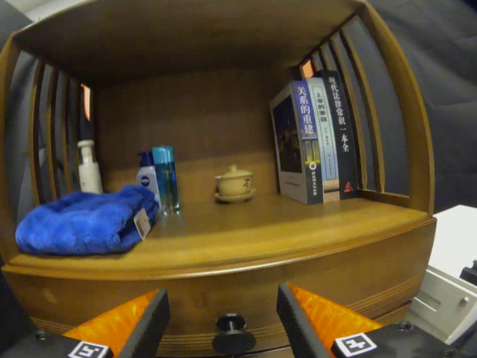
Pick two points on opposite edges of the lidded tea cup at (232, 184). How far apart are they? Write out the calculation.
Physical size: about 7.6 cm
Endpoints: (216, 184), (252, 184)
Size in the image = 252 - 216 = 36 px
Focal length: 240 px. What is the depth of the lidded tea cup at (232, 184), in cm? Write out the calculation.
Depth = focal length * physical size / size in the image = 240 * 7.6 / 36 = 50.7 cm
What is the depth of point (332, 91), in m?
0.357
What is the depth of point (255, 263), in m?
0.206
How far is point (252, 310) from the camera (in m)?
0.206
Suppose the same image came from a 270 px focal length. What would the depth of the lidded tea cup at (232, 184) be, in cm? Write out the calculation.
Depth = focal length * physical size / size in the image = 270 * 7.6 / 36 = 57.0 cm
